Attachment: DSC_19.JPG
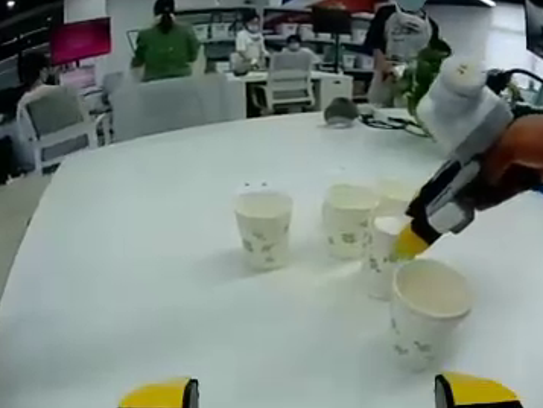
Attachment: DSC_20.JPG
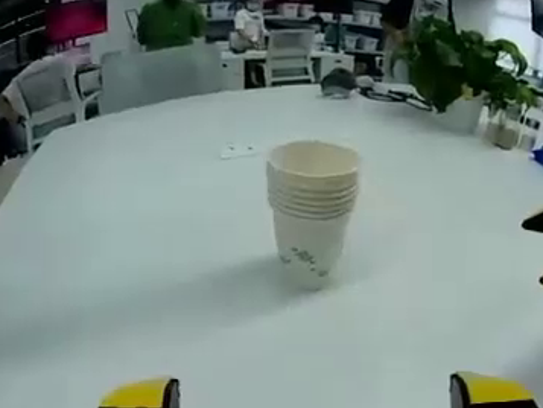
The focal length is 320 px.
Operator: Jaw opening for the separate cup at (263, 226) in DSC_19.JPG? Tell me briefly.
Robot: I'd put it at 6.2 centimeters.
